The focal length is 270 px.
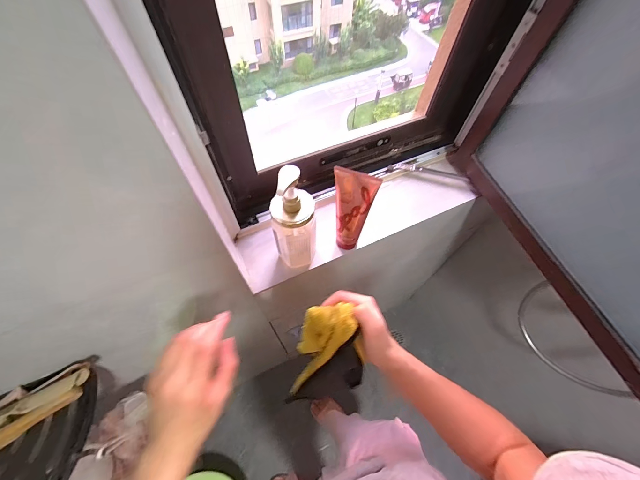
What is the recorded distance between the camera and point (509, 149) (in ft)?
1.742

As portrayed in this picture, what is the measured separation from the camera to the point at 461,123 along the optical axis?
680 mm

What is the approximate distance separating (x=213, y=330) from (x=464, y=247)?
1061 mm

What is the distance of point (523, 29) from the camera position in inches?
19.56

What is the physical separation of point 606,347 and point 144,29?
29.30 inches

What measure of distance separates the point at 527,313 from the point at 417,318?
0.752m

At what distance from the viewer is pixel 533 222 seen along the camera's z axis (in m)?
0.521

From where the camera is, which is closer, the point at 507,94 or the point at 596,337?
the point at 596,337

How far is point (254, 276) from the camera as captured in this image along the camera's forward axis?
21.15 inches

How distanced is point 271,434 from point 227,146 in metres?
1.248

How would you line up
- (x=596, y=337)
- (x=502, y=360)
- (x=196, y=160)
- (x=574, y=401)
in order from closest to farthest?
1. (x=196, y=160)
2. (x=596, y=337)
3. (x=574, y=401)
4. (x=502, y=360)

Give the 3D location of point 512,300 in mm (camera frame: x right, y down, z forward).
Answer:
(657, 206, 935)

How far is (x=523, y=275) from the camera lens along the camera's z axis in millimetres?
849

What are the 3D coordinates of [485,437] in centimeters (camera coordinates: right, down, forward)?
(21.3, 25.5, 35.3)

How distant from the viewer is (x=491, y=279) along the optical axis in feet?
3.282

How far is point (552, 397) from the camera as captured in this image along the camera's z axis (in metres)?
0.948

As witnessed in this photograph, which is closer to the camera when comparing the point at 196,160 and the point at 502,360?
the point at 196,160

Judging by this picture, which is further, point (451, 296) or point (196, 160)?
point (451, 296)

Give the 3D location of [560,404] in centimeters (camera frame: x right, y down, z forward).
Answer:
(81.0, 55.4, 92.4)

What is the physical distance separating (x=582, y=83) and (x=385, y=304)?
4.491ft

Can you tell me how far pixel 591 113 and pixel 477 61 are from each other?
0.318 metres

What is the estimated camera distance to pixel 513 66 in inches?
19.50

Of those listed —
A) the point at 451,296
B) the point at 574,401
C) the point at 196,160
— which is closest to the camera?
the point at 196,160
